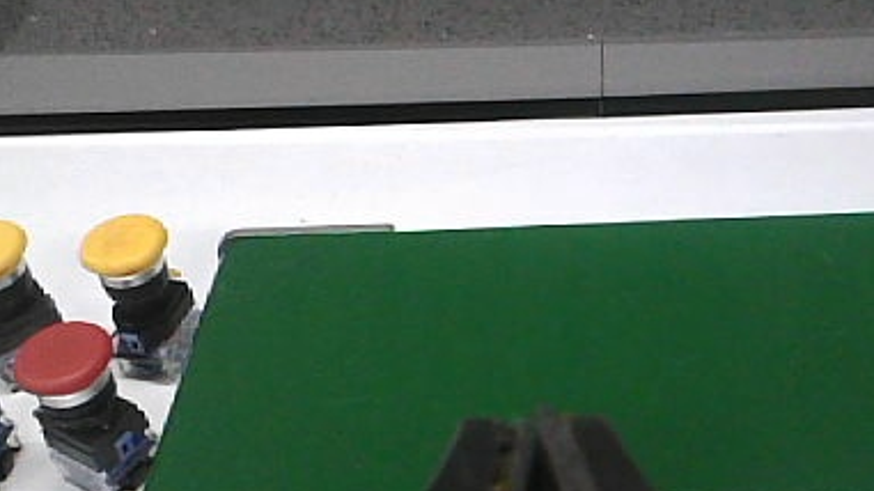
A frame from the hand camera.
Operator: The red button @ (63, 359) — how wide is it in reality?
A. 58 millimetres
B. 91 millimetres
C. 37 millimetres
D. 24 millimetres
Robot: C
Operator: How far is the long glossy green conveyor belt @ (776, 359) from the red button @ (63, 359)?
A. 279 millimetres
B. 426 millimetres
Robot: A
